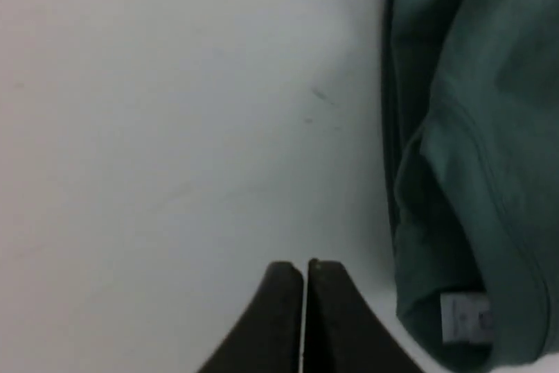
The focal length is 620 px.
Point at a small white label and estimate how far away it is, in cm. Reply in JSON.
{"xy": [466, 317], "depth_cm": 26.1}
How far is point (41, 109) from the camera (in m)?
0.265
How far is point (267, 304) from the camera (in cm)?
9.5
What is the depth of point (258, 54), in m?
0.279
